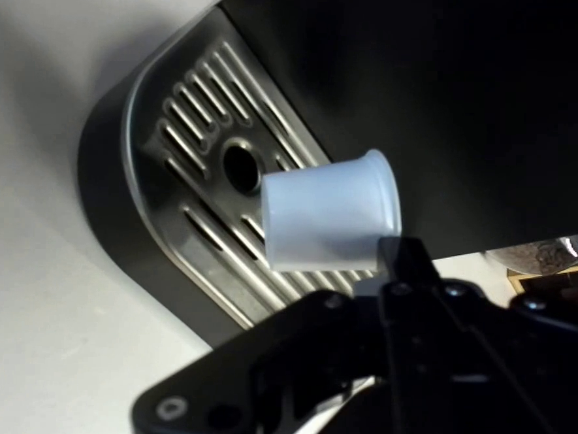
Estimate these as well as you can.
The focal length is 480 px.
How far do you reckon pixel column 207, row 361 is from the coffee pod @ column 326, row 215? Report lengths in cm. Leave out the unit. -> 8.3
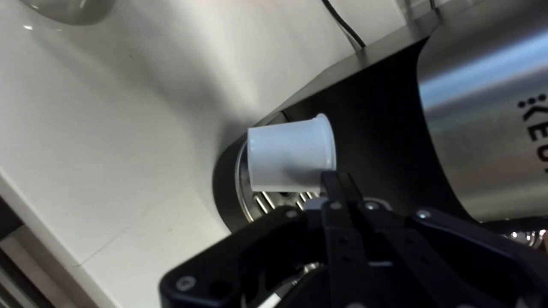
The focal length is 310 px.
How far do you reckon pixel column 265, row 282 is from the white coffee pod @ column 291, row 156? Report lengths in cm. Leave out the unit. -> 7.7
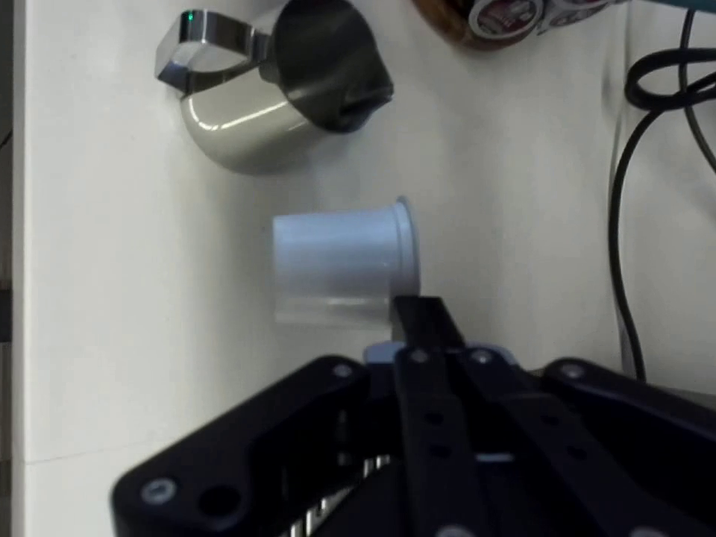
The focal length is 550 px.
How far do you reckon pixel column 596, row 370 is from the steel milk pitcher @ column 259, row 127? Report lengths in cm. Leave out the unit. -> 19.1
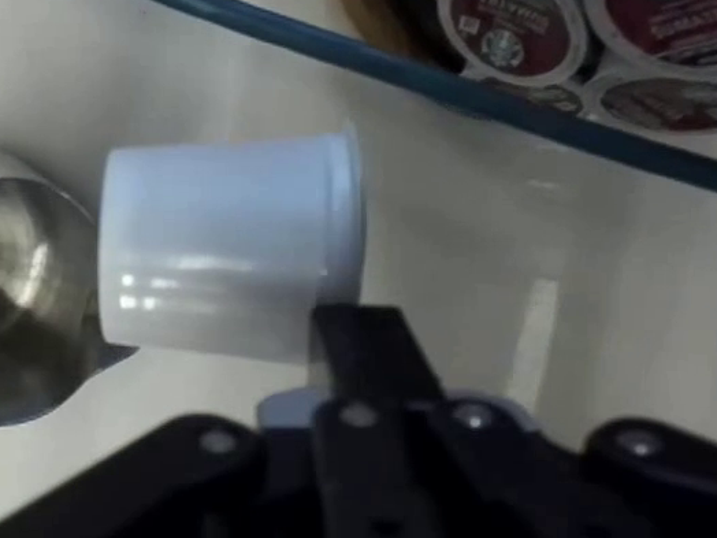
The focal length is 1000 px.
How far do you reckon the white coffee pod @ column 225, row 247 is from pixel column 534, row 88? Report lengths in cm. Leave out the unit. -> 19.8
